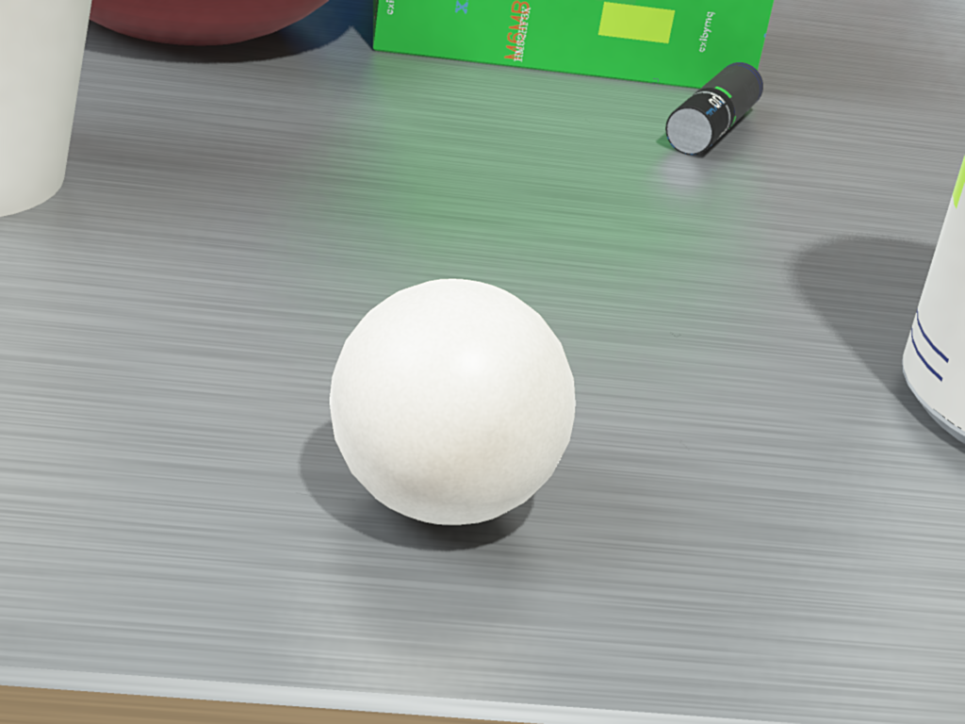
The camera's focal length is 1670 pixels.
| far object the battery near (713, 108) vs the ball near (452, 402) | the battery |
| the point at (568, 393) depth estimate | 28.4cm |
| true distance the ball near (452, 402) to the point at (424, 424) | 0.6cm |
| range the point at (236, 350) to the battery near (713, 108) | 18.5cm |
| depth reading for the point at (742, 83) | 49.0cm |
| the point at (742, 83) ↔ the point at (568, 393) distance | 23.2cm |
| lens-to-point at (55, 35) distance | 36.1cm |
